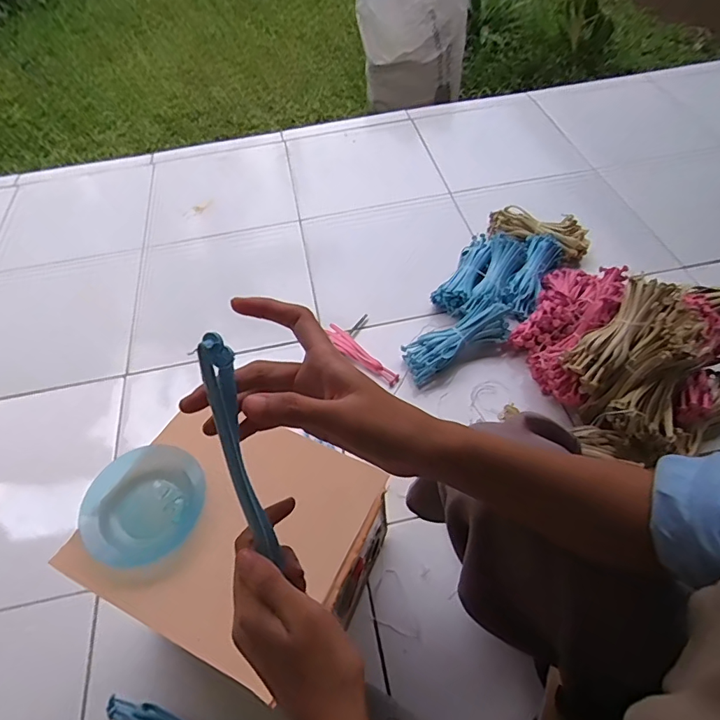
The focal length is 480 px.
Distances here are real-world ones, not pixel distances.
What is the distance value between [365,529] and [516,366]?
21.23 inches

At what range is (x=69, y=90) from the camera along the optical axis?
209.5cm

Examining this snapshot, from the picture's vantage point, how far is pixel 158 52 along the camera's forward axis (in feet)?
7.559

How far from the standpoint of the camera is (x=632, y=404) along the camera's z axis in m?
0.705

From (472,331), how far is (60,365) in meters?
0.918

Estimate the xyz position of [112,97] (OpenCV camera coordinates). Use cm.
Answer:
(-107.7, -114.1, 206.5)

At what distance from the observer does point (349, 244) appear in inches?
49.60

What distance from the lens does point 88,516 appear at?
49.0 cm

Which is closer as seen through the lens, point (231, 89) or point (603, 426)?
point (603, 426)

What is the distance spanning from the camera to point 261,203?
51.37 inches

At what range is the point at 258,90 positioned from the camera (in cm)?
207.6

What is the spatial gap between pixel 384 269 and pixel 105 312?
70.9 cm

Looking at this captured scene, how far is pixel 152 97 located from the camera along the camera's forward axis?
2.040m

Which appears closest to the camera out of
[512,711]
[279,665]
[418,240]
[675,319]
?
[279,665]

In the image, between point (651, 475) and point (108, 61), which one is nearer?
point (651, 475)

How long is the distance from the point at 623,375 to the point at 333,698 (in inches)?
25.56

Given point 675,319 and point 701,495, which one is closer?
point 701,495

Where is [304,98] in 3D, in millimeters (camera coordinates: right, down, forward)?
(-234, -1099, 2000)

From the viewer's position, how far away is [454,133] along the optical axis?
1.499m

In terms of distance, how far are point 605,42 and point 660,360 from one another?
6.904 feet

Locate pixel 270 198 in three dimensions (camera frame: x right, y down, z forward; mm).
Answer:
(-247, -443, 1306)

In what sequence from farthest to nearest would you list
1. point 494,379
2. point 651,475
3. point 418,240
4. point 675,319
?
point 418,240
point 494,379
point 675,319
point 651,475

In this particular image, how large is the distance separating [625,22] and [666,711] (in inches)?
111.53
